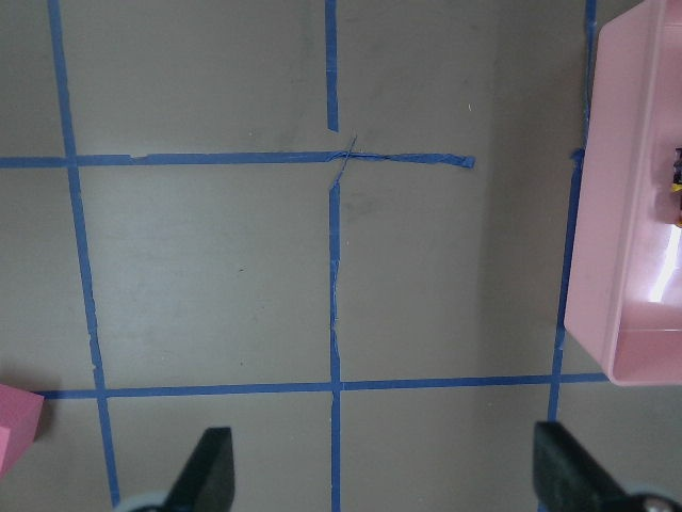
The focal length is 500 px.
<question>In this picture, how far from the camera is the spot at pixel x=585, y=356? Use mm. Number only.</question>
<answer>527</answer>
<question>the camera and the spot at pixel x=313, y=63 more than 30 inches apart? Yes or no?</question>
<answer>No</answer>
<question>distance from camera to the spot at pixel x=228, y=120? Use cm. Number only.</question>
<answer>45.4</answer>
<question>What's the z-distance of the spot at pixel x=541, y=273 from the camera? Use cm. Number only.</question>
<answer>50.3</answer>
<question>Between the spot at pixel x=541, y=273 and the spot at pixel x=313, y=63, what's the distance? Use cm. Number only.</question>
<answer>30.3</answer>
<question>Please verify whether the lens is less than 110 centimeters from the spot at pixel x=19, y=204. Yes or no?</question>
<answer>Yes</answer>
